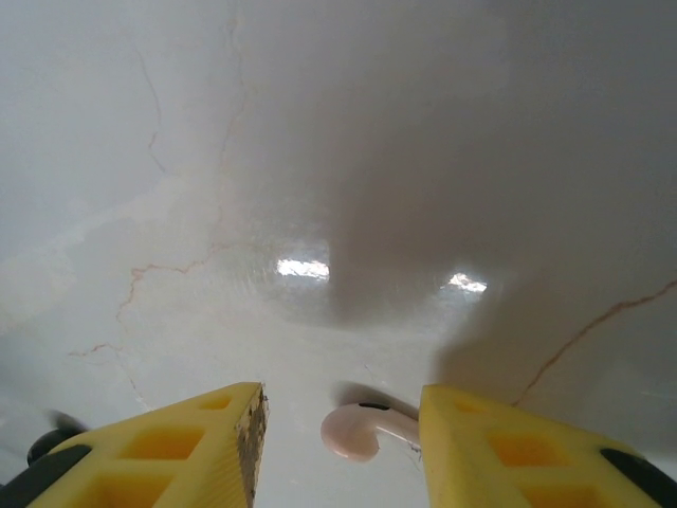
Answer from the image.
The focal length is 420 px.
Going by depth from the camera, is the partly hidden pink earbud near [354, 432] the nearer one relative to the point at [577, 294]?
No.

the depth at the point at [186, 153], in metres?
0.094 m.

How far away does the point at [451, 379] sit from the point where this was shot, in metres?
0.094 m.

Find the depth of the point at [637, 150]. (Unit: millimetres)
58 mm.

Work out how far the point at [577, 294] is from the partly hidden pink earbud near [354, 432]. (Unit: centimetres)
6.3 cm.

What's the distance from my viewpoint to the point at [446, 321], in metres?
0.086 m.

